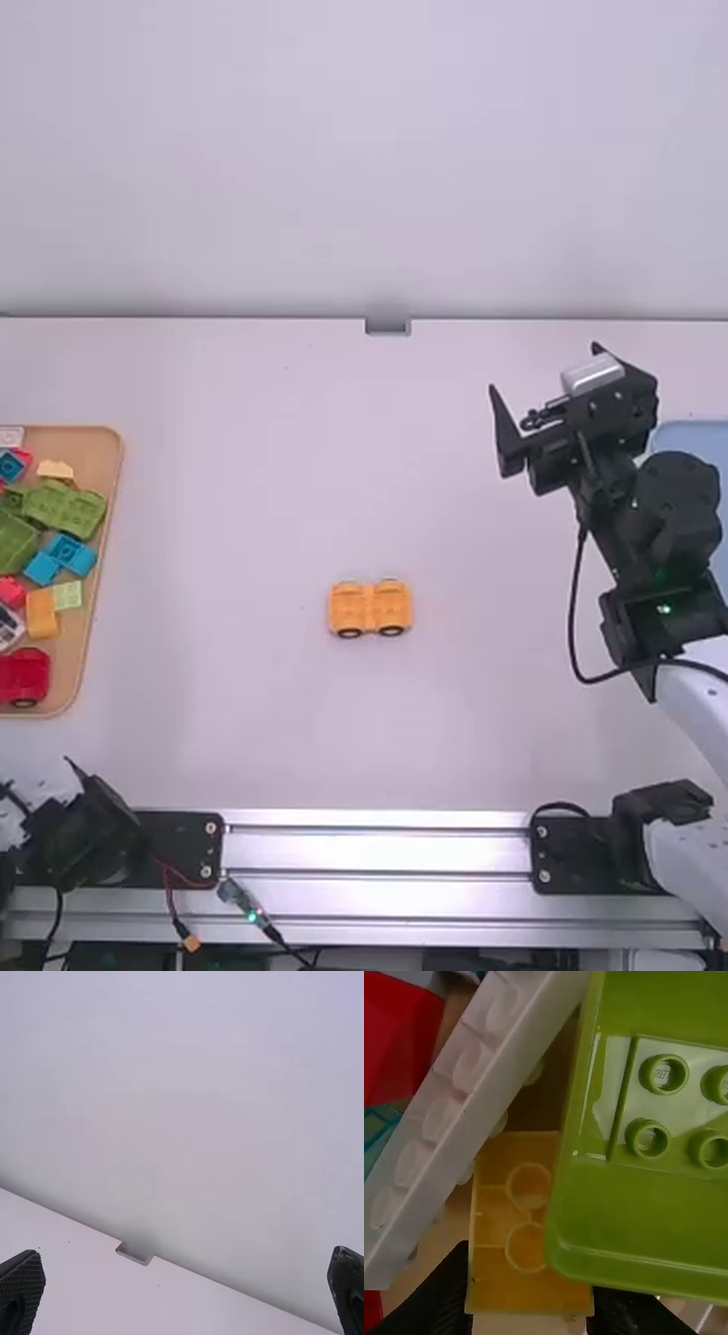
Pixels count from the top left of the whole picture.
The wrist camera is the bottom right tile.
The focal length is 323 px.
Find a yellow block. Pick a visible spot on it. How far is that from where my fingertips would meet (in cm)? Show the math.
Where the fingertips would meet: at (530, 1256), depth ≈ 9.5 cm
Yellow block: at (514, 1294), depth ≈ 8.0 cm
Ahead = object depth - fingertip depth = 8.0 - 9.5 = -1.5 cm
Right of the fingertips ≈ -0.4 cm
Down from the fingertips ≈ 0.4 cm
Total distance = √(ahead² + right² + down²) = √((-1.5)² + (-0.4)² + 0.4²) = 1.6 cm
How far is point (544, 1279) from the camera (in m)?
0.081
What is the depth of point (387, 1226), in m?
0.080
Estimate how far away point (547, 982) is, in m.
0.063
